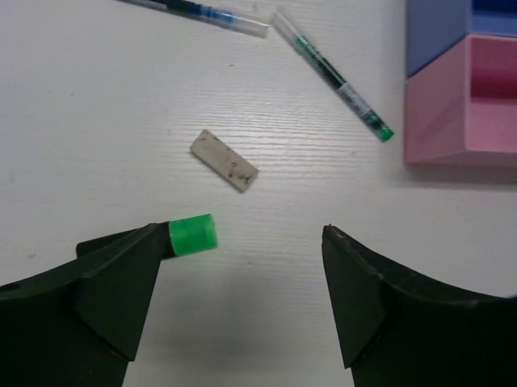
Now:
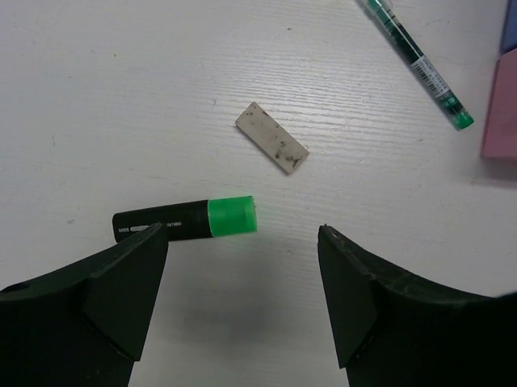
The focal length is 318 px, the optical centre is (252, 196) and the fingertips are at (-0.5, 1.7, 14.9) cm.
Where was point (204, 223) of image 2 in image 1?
[167, 243]
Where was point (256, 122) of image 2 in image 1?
[209, 146]
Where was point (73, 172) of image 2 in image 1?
[33, 207]
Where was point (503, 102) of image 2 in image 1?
[413, 117]
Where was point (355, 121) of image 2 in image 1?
[296, 140]
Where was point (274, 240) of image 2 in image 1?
[234, 254]
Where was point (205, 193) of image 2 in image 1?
[165, 215]
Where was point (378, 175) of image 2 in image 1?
[321, 186]
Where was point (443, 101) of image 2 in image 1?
[367, 118]
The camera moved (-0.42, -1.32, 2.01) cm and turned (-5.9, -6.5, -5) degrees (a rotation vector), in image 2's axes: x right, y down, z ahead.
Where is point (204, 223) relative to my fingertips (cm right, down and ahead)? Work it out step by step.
In image 1: (167, 243)
Lens distortion: small
Corrected for the turn = (167, 243) rotated by (5.9, 6.5, 5) degrees = (203, 203)
Parallax in y = 203 - 223 = -20 px
Pixels from centre = 203 - 196 = 7 px
Depth = (focal length × move down - pixels from centre × move ahead) / parallax = (318 × (-1.32) - 7 × 2.01) / (-20) = (-419.76 - 14.07) / (-20) = -433.83 / (-20) = 21.7 cm
Right of the camera = (x - centre x) × depth / focal length = (204 - 252) × 21.7 / 318 = -3.3 cm
Down from the camera = (y - centre y) × depth / focal length = (223 - 196) × 21.7 / 318 = 1.8 cm
Offset = (right, down, depth) - fingertips = (-3.3, 1.8, 21.7) - (-0.5, 1.7, 14.9) = (-2.8, 0.1, 6.8) cm
Between the fingers? no
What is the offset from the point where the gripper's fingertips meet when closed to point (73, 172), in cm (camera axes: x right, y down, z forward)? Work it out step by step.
In image 1: (33, 207)
Lens distortion: small
Corrected for the turn = (33, 207) rotated by (5.9, 6.5, 5) degrees = (83, 158)
Parallax in y = 158 - 172 = -14 px
Pixels from centre = 158 - 196 = -38 px
Depth = (focal length × move down - pixels from centre × move ahead) / parallax = (318 × (-1.32) - (-38) × 2.01) / (-14) = (-419.76 - (-76.38)) / (-14) = -343.38 / (-14) = 24.5 cm
Right of the camera ≈ -13.9 cm
Down from the camera ≈ -1.8 cm
Offset = (right, down, depth) - fingertips = (-13.9, -1.8, 24.5) - (-0.5, 1.7, 14.9) = (-13.4, -3.5, 9.6) cm
Between the fingers? no
